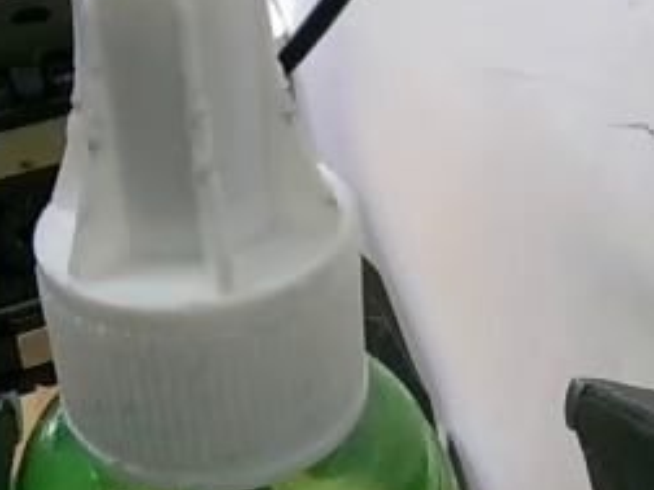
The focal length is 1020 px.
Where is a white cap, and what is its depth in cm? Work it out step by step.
Location: (198, 245)
Edges: (48, 212), (351, 198)
Apparent size = √((351 − 48)² + (212 − 198)²) = 303 px
Actual size ≈ 2.6 cm
Depth = focal length × actual size ÷ apparent size = 1020 × 2.6 ÷ 303 = 8.8 cm
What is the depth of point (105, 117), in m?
0.080
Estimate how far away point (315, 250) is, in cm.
8.4
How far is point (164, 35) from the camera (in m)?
0.074
